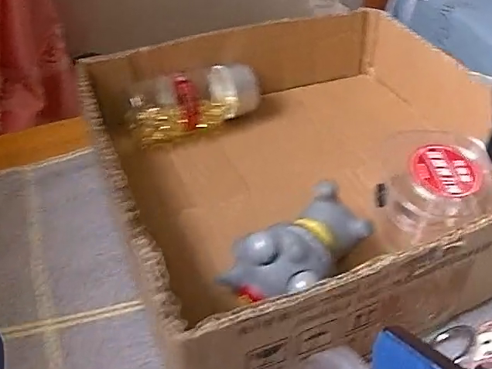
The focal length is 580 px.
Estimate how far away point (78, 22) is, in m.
1.101
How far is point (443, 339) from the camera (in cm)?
27.6
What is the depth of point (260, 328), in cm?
22.1
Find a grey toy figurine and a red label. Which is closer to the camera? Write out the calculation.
Grey toy figurine: at (278, 260), depth ≈ 26.9 cm
Red label: at (442, 169), depth ≈ 30.8 cm
Compare the depths: 26.9 < 30.8
Closer: grey toy figurine
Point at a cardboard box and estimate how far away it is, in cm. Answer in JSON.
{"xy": [343, 81], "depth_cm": 46.9}
